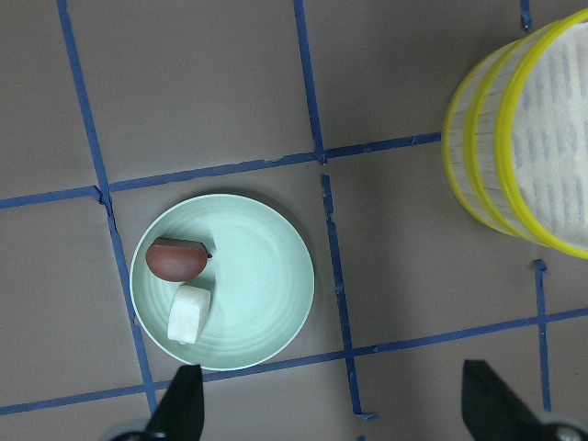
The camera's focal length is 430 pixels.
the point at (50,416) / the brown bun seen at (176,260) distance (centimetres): 27.4
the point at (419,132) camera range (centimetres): 48.4
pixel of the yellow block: No yellow block in this image
